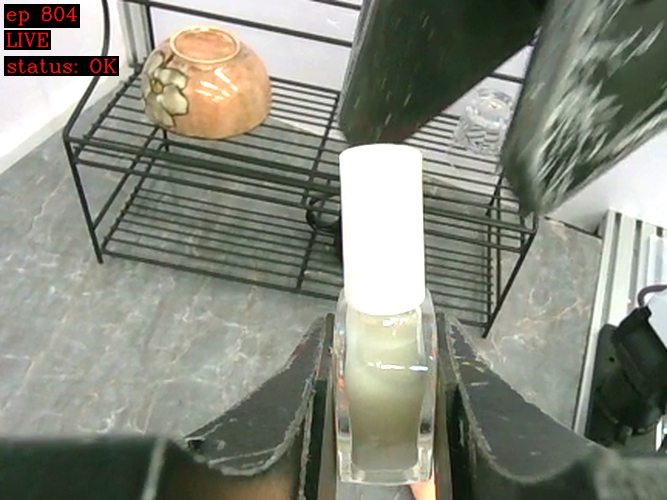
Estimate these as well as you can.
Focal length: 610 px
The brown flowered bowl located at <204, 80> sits 581 mm from the camera.
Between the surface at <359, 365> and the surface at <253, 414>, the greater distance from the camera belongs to the surface at <359, 365>.
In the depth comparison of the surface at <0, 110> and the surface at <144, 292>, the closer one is the surface at <144, 292>.
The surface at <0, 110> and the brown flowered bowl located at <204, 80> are 334 mm apart.
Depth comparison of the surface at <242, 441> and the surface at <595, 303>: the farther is the surface at <595, 303>.
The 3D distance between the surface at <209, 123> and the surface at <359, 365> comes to 514 mm.
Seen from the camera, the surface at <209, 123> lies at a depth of 595 mm.
